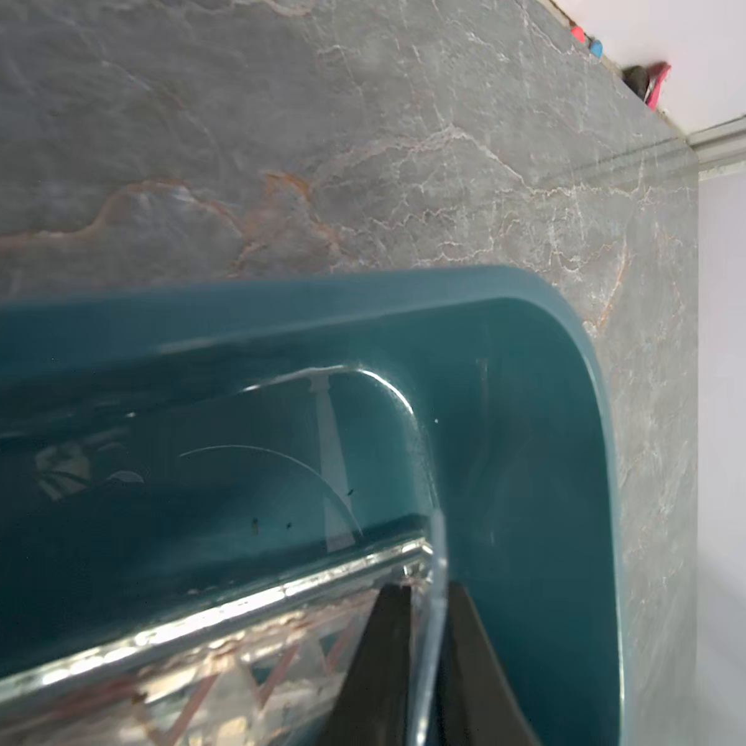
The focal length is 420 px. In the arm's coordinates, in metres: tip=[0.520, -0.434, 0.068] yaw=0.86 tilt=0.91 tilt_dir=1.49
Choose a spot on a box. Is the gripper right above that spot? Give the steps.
Box: at (555, 304)
Spot straight below the gripper: (326, 559)
Error right in the image ~ 0.014 m
Error up in the image ~ 0.062 m
Image right, in the arm's axes = (cos(yaw), sin(yaw)) = (cos(0.86), sin(0.86)) = (0.652, 0.758)
Image up, in the arm's axes = (-sin(yaw), cos(yaw)) = (-0.758, 0.652)
Move = error right * image right + error up * image up = 0.014 * (0.652, 0.758) + 0.062 * (-0.758, 0.652) = (-0.038, 0.051) m
Target = tip + move = (0.520, -0.434) + (-0.038, 0.051) = (0.482, -0.383) m
Length of the move = sqrt((-0.038)**2 + 0.051**2) = 0.064 m
Lined up (within 0.02 m)? 0.064 >= 0.02, so no
